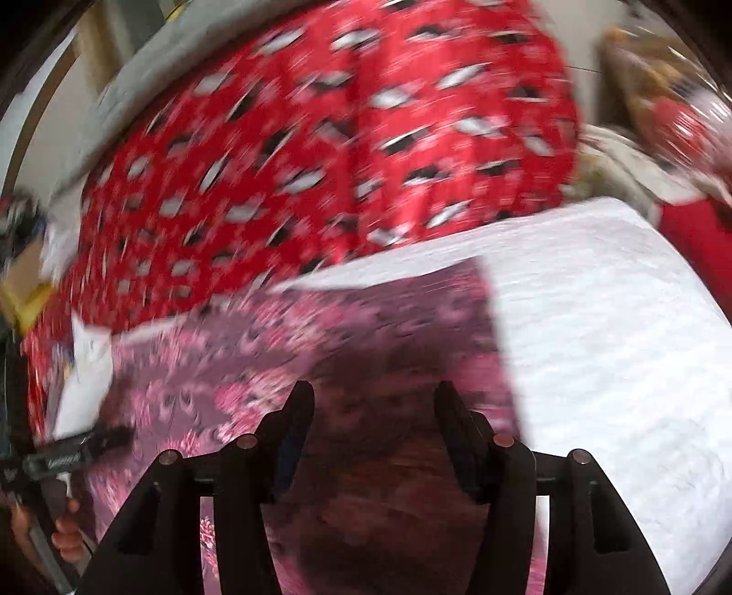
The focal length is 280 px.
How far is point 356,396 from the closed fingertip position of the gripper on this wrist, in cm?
2.4

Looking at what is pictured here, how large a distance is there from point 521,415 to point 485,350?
42mm

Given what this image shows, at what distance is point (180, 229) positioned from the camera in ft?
1.006

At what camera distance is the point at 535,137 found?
9.29 inches

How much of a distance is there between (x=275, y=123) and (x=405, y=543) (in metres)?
0.349

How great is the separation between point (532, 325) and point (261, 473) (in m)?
0.170

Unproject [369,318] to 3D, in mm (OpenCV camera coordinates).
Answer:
(-1, 4, 190)

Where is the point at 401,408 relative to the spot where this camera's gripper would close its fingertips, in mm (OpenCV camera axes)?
(15, 12, 8)

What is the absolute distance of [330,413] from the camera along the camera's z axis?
145 mm

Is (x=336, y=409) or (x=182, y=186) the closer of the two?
(x=336, y=409)

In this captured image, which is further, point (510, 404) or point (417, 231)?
point (417, 231)

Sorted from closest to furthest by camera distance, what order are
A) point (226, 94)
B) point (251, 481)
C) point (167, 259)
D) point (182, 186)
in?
point (251, 481) < point (226, 94) < point (182, 186) < point (167, 259)

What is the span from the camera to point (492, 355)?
14.3cm

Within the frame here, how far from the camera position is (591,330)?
0.140 m

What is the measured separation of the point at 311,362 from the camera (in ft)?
0.572

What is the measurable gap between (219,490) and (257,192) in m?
0.311

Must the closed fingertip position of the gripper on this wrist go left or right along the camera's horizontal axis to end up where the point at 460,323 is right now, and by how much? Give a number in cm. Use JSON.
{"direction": "right", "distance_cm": 5.3}

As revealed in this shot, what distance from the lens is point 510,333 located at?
0.163 meters

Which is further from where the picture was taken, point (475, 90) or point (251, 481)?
point (475, 90)

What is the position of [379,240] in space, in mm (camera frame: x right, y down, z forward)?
(10, -89, 336)

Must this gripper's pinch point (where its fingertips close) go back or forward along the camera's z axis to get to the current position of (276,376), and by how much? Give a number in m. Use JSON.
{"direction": "forward", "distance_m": 0.043}

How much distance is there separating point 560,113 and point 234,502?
0.409 meters

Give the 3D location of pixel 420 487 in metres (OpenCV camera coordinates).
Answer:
(0.023, 0.079, 0.109)

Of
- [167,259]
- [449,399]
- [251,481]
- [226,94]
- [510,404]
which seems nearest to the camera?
[251,481]

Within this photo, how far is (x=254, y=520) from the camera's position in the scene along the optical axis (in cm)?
4.7

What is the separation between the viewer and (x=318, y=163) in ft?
0.878

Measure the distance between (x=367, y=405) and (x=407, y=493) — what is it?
0.052m
